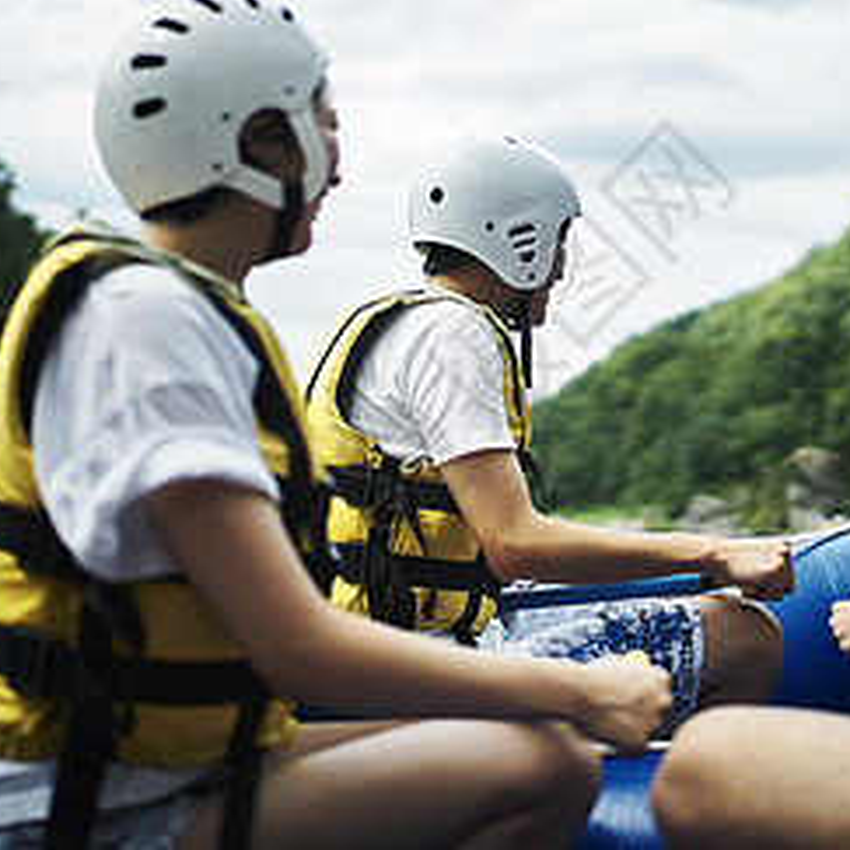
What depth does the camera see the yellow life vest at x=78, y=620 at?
Maybe 7.3 ft.
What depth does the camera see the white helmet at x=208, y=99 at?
Maybe 8.2 ft.
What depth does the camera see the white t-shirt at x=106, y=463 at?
Maybe 7.0 ft.
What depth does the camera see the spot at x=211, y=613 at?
Maybe 7.2 ft.
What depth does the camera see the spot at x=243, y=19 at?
Maybe 8.4 ft.
